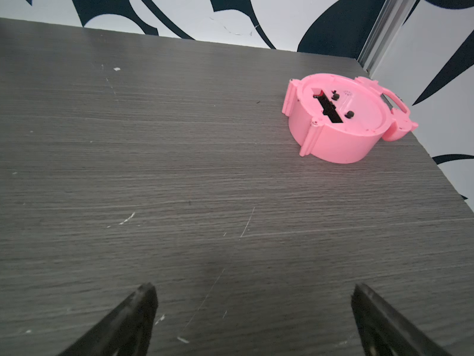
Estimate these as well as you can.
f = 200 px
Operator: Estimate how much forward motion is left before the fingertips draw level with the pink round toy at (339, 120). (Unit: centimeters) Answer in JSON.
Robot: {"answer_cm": 14.8}
